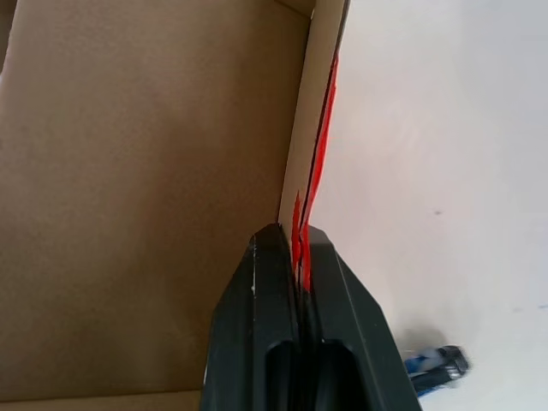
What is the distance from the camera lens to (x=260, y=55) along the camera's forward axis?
0.415 ft

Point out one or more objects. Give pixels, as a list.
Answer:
- red tape [323,154]

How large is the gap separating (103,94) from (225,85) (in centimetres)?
4.1

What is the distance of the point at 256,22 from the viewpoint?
127 mm

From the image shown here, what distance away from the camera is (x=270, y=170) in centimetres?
12.0

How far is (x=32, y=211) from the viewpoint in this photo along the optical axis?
97mm

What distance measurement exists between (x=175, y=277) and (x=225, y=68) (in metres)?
0.076

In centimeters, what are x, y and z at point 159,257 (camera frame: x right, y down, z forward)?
(-3.4, 1.6, 10.6)

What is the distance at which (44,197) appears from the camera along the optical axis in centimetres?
9.9

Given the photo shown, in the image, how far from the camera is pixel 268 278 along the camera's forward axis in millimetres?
66

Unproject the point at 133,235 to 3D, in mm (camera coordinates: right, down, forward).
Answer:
(-42, 9, 104)

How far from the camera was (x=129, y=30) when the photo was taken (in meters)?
0.114

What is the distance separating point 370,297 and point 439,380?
91mm

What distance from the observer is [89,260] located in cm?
9.9

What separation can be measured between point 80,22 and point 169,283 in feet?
0.298
